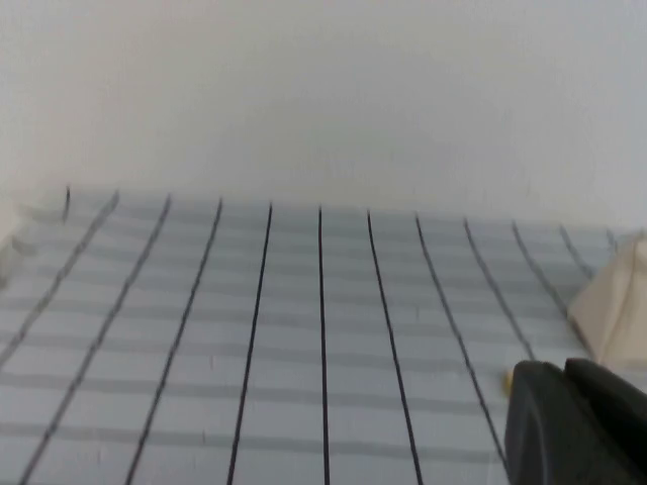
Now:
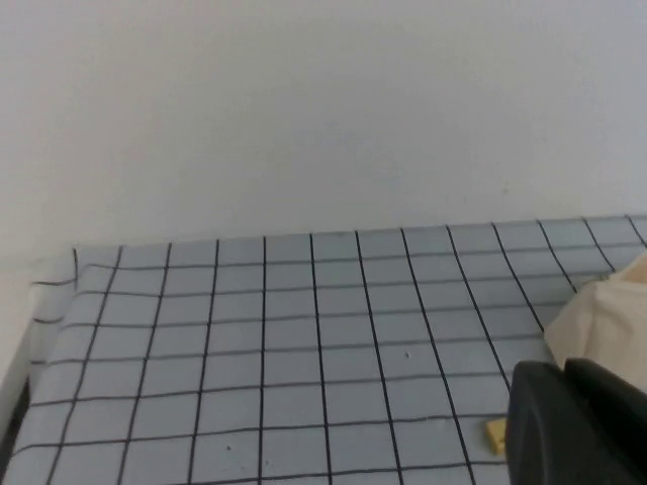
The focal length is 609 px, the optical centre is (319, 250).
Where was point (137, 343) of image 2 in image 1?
[121, 272]
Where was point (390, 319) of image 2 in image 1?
[401, 287]
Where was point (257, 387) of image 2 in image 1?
[249, 323]
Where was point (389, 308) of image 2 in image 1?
[400, 278]
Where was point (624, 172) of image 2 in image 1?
out of view
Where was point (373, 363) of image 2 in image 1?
[381, 319]
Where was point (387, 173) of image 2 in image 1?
[408, 151]
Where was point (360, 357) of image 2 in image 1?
[366, 312]
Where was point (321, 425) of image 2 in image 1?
[319, 361]
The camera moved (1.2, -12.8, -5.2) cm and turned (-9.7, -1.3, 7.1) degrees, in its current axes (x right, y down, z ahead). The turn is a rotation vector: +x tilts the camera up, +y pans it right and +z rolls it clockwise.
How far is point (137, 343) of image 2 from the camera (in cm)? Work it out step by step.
Same point in image 1: (121, 272)
Lens distortion: small
With the camera's turn undone = (121, 272) rotated by (9.7, 1.3, -7.1) degrees = (133, 192)
Parallax in y = 192 − 343 = -151 px
Pixels from centre = 192 − 250 = -58 px
Depth = (focal length × move down − pixels from centre × move ahead) / parallax = (609 × (-12.8) − (-58) × (-5.2)) / (-151) = (-7795.2 − 301.6) / (-151) = -8096.8 / (-151) = 53.6 cm
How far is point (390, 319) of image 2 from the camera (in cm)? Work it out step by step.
Same point in image 1: (401, 287)
Lens distortion: small
With the camera's turn undone = (401, 287) rotated by (9.7, 1.3, -7.1) degrees = (413, 172)
Parallax in y = 172 − 319 = -147 px
Pixels from centre = 172 − 250 = -78 px
Depth = (focal length × move down − pixels from centre × move ahead) / parallax = (609 × (-12.8) − (-78) × (-5.2)) / (-147) = (-7795.2 − 405.6) / (-147) = -8200.8 / (-147) = 55.8 cm
